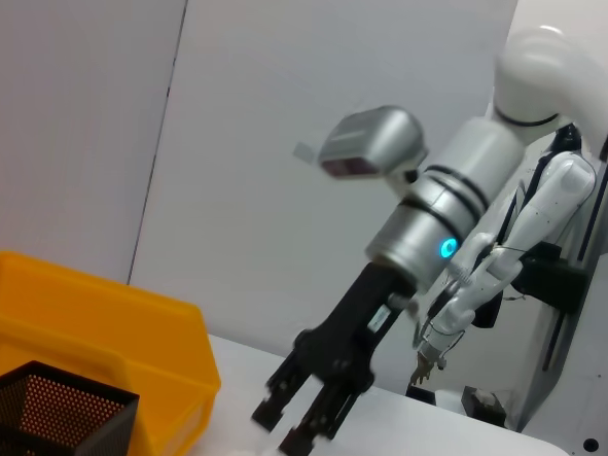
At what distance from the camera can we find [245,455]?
539mm

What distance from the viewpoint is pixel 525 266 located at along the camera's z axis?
188.7 cm

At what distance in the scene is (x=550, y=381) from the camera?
1.933m

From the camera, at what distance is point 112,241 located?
2.570 ft

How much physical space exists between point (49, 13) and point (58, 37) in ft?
0.082

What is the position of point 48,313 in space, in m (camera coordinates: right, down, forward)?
(-0.217, 0.073, 0.538)

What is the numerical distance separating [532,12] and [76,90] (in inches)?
80.51

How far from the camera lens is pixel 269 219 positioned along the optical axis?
32.04 inches

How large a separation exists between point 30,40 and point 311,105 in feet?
1.139

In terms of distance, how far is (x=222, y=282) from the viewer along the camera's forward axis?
32.77 inches

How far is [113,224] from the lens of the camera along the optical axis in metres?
0.775

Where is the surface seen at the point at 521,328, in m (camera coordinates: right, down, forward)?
(0.764, 0.356, 2.215)

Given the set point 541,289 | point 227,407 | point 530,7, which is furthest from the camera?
point 530,7

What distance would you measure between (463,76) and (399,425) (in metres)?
0.413

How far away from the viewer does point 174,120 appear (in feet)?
2.699

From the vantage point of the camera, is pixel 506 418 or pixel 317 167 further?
pixel 506 418

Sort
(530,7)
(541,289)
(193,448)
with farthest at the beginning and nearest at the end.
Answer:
1. (530,7)
2. (541,289)
3. (193,448)

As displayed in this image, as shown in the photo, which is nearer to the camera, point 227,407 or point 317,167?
point 227,407

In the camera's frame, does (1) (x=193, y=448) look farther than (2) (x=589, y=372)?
No

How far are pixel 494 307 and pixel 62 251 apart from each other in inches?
60.26

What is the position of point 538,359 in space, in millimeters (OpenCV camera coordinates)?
(727, 410, 1953)

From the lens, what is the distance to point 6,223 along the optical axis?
1.880 feet

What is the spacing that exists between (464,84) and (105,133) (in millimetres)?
421
